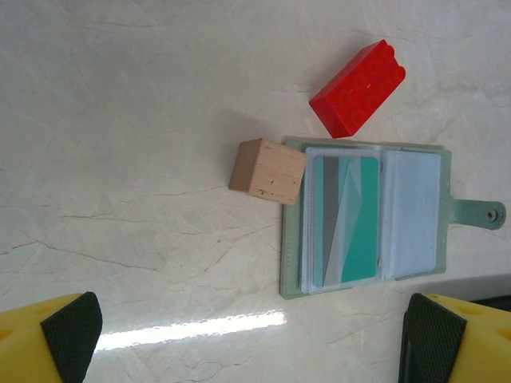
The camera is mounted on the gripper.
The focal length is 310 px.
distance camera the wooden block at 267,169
Its depth is about 16.4 cm.
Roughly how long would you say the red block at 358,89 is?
About 6.6 cm.
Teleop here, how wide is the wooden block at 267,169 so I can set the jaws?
Probably around 3.9 cm.
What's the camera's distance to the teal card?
Maybe 21.7 cm.
